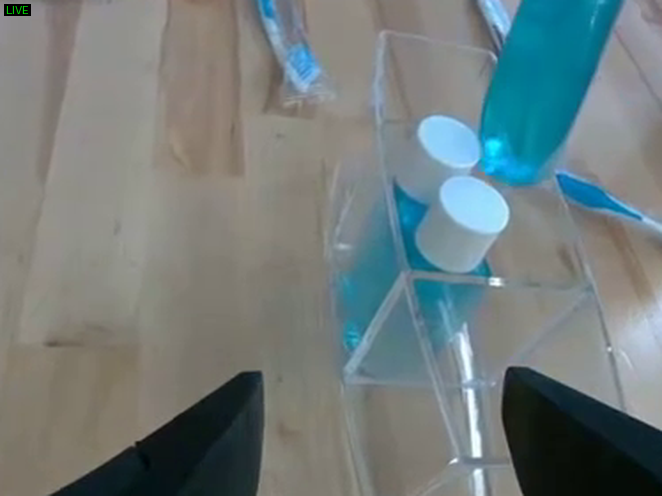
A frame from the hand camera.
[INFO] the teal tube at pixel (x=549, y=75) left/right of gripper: right
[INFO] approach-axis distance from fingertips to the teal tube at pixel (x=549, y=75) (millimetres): 86
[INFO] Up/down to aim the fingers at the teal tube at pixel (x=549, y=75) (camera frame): up
